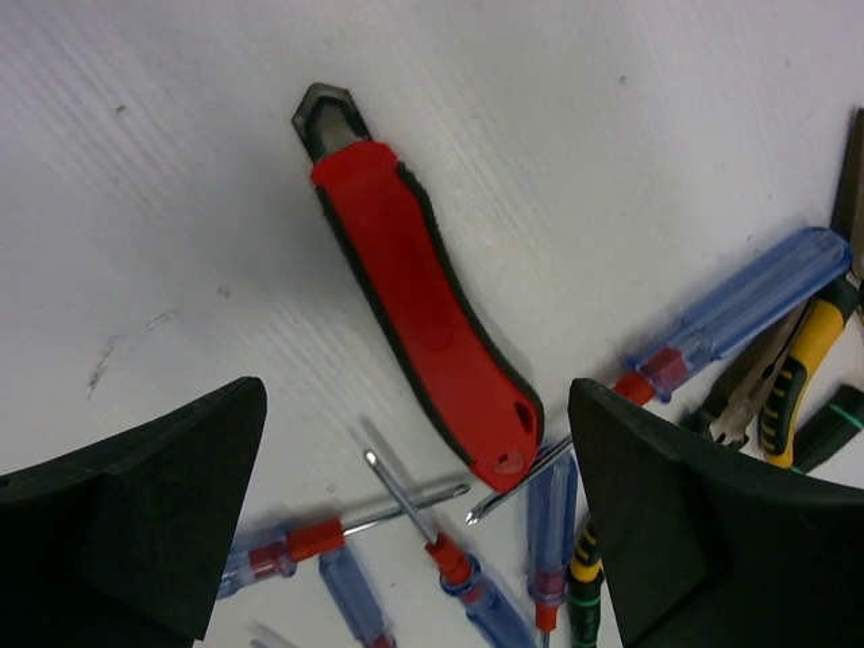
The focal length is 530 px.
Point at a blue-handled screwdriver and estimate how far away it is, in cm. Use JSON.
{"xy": [554, 489], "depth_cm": 22.3}
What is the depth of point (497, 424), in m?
0.196
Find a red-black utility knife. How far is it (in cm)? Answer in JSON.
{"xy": [483, 408], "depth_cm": 19.2}
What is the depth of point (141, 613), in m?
0.087
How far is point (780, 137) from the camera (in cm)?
19.6
